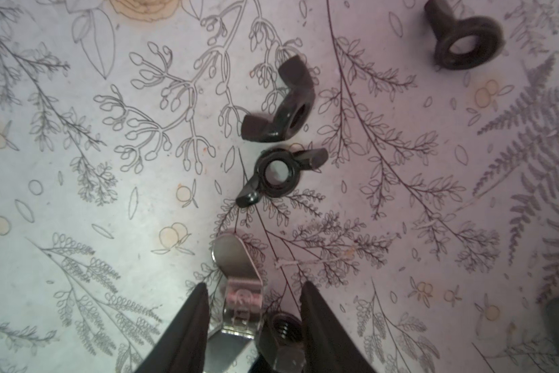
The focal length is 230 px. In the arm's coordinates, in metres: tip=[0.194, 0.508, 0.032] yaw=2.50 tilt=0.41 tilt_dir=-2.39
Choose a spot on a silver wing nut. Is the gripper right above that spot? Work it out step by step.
Silver wing nut: at (239, 286)
Where the gripper would land: (252, 294)
Gap right in the image ≈ -0.006 m
Gap up in the image ≈ 0.002 m
Image right, in the arm's axes = (cos(yaw), sin(yaw)) = (cos(2.50), sin(2.50)) = (-0.801, 0.598)
Image up, in the arm's axes = (-sin(yaw), cos(yaw)) = (-0.598, -0.801)
Move = gap right × image right + gap up × image up = -0.006 × (-0.801, 0.598) + 0.002 × (-0.598, -0.801) = (0.004, -0.005) m
Target = tip + move = (0.194, 0.508) + (0.004, -0.005) = (0.198, 0.503) m
Distance to move = √(0.004² + (-0.005)²) = 0.006 m
Lined up (within 0.02 m)? 0.006 < 0.02, so yes
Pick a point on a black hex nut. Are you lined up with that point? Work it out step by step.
Black hex nut: at (281, 335)
Where the gripper would land: (252, 294)
Gap right in the image ≈ 0.013 m
Gap up in the image ≈ -0.020 m
Image right, in the arm's axes = (cos(yaw), sin(yaw)) = (cos(2.50), sin(2.50)) = (-0.801, 0.598)
Image up, in the arm's axes = (-sin(yaw), cos(yaw)) = (-0.598, -0.801)
Move = gap right × image right + gap up × image up = 0.013 × (-0.801, 0.598) + (-0.020) × (-0.598, -0.801) = (0.002, 0.024) m
Target = tip + move = (0.194, 0.508) + (0.002, 0.024) = (0.196, 0.532) m
Distance to move = √(0.002² + 0.024²) = 0.024 m
Lined up (within 0.02 m)? 0.024 ≥ 0.02, so no
